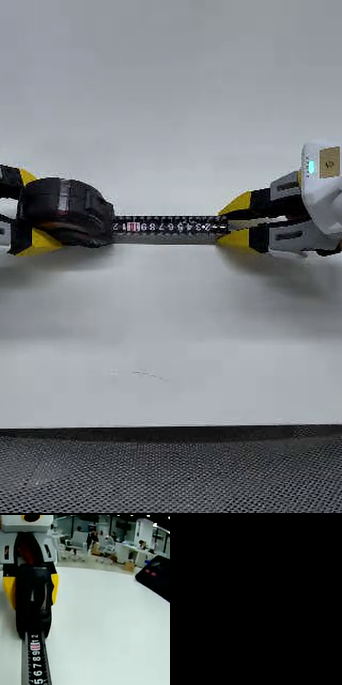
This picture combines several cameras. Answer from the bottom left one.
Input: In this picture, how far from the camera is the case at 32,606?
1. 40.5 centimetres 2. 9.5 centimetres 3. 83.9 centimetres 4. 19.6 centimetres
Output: 4. 19.6 centimetres
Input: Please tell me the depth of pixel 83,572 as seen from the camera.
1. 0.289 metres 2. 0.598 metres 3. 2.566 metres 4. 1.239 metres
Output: 2. 0.598 metres
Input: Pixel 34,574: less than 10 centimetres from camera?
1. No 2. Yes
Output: 1. No
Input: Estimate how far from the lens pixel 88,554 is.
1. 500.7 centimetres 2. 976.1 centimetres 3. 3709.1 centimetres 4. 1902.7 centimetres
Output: 1. 500.7 centimetres
